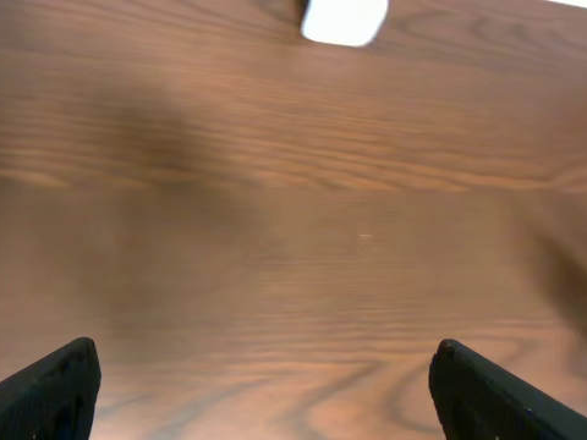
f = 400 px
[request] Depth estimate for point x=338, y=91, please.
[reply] It's about 48.2 centimeters away.
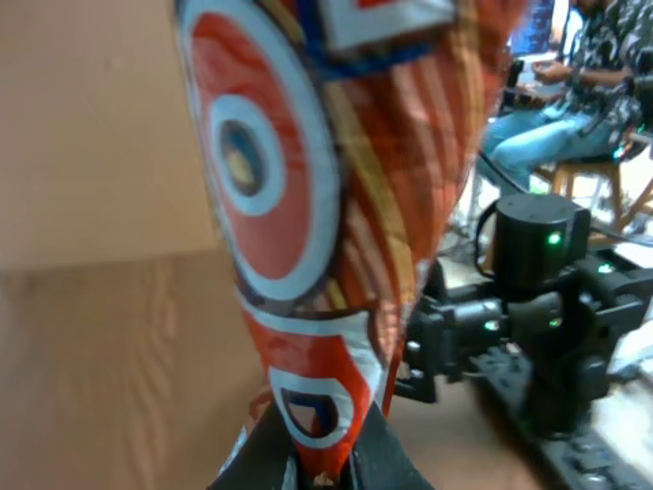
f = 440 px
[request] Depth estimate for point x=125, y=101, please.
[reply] It's about 73.6 centimeters away.
